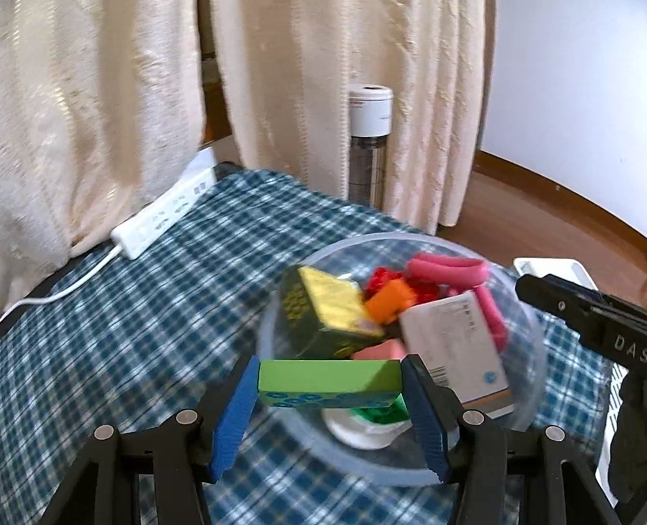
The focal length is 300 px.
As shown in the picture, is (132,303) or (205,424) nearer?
(205,424)

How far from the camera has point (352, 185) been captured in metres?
0.65

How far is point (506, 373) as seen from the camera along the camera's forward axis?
0.20 metres

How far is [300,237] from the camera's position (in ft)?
1.13

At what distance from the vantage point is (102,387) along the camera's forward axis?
0.20 meters

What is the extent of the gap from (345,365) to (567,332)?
0.26 m

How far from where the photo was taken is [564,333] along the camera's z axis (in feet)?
0.71

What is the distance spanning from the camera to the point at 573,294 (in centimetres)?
12.3

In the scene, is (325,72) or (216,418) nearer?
(216,418)

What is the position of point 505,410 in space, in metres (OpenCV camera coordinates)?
(0.121, 0.097, 0.151)

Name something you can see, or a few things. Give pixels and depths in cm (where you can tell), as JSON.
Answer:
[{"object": "orange brick", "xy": [390, 299], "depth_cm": 21.9}, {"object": "blue checked tablecloth", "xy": [134, 340], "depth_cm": 24.5}, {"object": "white box", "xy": [458, 340], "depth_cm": 19.3}, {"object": "white power strip", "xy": [163, 214], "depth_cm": 36.9}, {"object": "yellow label", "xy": [322, 311], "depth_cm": 18.4}, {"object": "clear plastic bowl", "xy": [532, 359]}]

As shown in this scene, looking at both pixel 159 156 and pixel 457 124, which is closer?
pixel 159 156

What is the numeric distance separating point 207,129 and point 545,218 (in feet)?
7.02

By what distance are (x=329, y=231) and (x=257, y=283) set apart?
0.11m

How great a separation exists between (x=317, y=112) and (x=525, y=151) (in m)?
2.24

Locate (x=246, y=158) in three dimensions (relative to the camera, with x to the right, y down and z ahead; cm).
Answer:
(-14.3, -19.5, 52.1)

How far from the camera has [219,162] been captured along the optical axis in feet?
1.77

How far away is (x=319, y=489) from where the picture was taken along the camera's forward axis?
15.2 centimetres
